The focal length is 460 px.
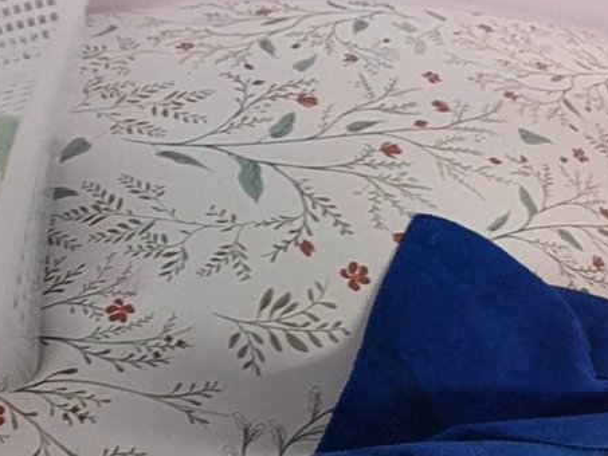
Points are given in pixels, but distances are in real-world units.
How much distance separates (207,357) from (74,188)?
146mm

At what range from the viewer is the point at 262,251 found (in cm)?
25.2

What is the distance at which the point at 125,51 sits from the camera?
362mm

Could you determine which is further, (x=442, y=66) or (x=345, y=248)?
(x=442, y=66)

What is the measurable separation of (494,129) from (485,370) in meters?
0.202

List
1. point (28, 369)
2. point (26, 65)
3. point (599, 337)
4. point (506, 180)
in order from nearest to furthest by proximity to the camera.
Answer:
point (28, 369), point (599, 337), point (506, 180), point (26, 65)

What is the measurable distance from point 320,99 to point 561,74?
27.4 centimetres

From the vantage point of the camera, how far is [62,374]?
0.654 ft

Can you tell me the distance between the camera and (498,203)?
0.289 meters

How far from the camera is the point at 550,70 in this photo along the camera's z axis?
40.8 centimetres

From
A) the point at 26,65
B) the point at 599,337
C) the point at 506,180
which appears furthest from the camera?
the point at 26,65

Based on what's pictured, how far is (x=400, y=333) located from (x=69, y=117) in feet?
0.912

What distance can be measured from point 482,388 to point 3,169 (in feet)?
0.868

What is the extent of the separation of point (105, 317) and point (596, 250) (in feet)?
1.029

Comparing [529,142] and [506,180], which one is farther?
[529,142]

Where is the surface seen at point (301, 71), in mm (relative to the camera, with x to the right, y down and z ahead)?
(-2, -126, 355)

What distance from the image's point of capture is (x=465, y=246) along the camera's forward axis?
0.850ft

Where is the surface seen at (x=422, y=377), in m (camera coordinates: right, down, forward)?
(0.058, 0.073, 0.212)

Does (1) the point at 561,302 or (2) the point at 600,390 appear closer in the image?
(2) the point at 600,390

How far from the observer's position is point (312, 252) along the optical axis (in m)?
0.254

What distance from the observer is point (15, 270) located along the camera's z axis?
0.120m

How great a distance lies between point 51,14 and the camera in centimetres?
30.8

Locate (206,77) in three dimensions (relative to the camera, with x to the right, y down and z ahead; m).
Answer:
(-0.077, -0.120, 0.343)
